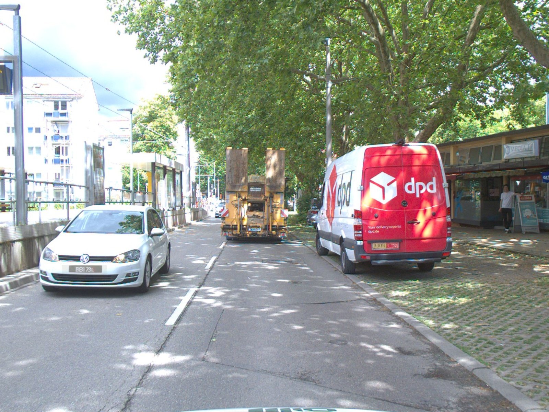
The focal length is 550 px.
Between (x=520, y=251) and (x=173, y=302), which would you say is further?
(x=520, y=251)

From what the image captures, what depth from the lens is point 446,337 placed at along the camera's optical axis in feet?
21.1

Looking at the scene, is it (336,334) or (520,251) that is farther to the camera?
(520,251)

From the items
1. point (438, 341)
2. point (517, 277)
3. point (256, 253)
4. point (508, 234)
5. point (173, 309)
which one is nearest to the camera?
point (438, 341)

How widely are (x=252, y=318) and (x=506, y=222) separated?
17.3 metres

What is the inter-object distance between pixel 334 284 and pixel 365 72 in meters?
7.80

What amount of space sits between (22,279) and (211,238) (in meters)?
14.6

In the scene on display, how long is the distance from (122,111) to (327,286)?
14.1 metres

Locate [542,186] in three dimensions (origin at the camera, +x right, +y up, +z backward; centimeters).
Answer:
(1125, 78, -2351)

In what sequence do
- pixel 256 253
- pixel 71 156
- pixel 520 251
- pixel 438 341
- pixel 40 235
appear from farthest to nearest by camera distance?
pixel 71 156 → pixel 256 253 → pixel 520 251 → pixel 40 235 → pixel 438 341

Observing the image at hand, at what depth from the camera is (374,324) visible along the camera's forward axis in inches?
277

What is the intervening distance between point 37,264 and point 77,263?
286 cm

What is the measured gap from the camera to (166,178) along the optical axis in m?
30.1

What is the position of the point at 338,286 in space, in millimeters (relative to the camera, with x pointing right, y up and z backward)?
(1213, -1448, -10504)

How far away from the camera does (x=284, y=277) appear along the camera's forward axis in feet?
38.2

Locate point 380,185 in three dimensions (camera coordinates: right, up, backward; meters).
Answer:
(2.06, 0.39, -10.85)

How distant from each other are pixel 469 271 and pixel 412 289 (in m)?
2.57

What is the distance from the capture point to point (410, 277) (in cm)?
1116

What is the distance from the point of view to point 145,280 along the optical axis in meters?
9.63

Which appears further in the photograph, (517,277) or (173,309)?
(517,277)

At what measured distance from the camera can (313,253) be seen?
1717 cm

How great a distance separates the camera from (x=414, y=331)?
22.5 feet

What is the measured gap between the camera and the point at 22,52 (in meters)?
11.0
